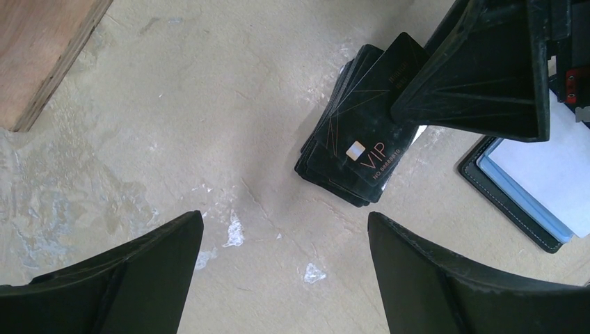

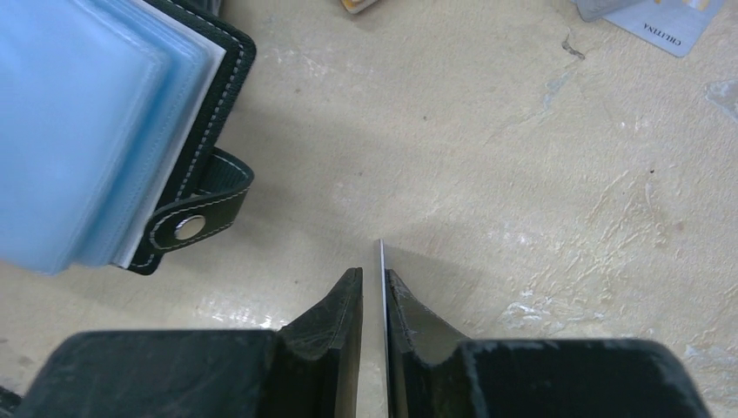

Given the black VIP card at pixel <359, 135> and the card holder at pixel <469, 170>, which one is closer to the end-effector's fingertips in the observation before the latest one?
the black VIP card
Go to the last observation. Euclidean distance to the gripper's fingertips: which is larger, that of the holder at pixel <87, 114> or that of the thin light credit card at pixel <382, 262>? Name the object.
the holder
